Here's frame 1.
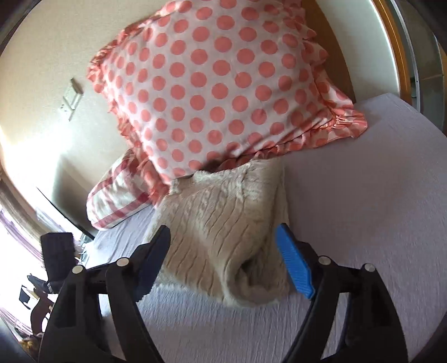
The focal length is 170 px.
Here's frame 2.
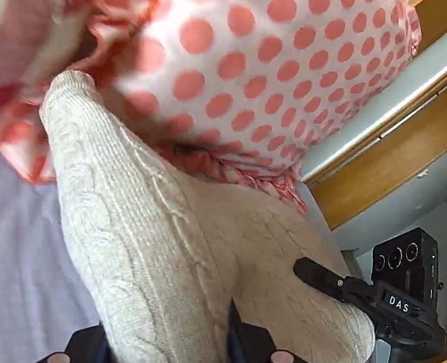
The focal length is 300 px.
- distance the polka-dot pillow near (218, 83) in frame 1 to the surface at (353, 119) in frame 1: 26 cm
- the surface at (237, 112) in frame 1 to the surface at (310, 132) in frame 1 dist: 14 cm
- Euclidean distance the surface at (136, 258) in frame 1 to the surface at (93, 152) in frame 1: 71 cm
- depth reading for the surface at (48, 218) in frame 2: 17 cm
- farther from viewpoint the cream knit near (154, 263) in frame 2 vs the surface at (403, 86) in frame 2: The surface at (403, 86) in frame 2
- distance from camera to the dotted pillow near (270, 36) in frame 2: 24 cm
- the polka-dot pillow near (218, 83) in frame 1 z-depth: 27 cm
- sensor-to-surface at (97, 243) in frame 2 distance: 10 cm
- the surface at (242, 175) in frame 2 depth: 42 cm
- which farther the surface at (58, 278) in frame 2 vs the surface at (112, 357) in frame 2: The surface at (58, 278) in frame 2
